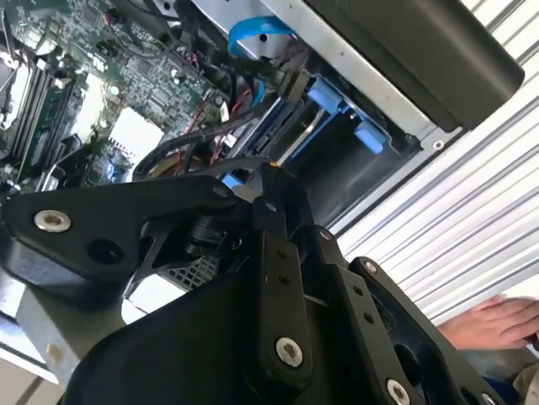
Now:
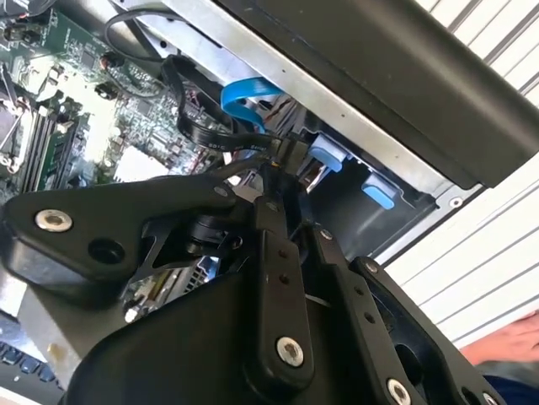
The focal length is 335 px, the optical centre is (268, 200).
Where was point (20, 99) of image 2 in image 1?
[17, 51]
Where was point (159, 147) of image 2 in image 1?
[156, 110]
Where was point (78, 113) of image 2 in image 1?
[77, 71]
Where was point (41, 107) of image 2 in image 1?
[40, 60]
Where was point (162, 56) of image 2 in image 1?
[165, 15]
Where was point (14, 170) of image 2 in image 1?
[6, 127]
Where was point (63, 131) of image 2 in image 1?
[61, 86]
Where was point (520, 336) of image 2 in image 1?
[491, 322]
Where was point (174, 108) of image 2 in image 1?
[174, 70]
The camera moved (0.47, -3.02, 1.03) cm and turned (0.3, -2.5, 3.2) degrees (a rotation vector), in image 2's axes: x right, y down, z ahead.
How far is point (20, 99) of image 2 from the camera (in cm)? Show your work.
Match in image 1: (17, 51)
Lens distortion: small
With the camera's turn undone = (17, 51) rotated by (-0.3, 2.5, -3.2) degrees = (32, 71)
Shift in y = 71 - 99 = -28 px
Pixels from centre = 71 - 200 = -129 px
Depth = (focal length · move down - pixels from centre · move ahead) / shift = (335 · (-3.02) - (-129) · 1.03) / (-28) = (-1011.7 - (-132.87)) / (-28) = -878.83 / (-28) = 31.4 cm
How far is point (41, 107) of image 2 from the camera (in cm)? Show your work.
Match in image 1: (40, 60)
Lens distortion: small
With the camera's turn undone = (40, 60) rotated by (-0.3, 2.5, -3.2) degrees = (54, 78)
Shift in y = 78 - 107 = -29 px
Pixels from centre = 78 - 200 = -122 px
Depth = (focal length · move down - pixels from centre · move ahead) / shift = (335 · (-3.02) - (-122) · 1.03) / (-29) = (-1011.7 - (-125.66)) / (-29) = -886.04 / (-29) = 30.6 cm
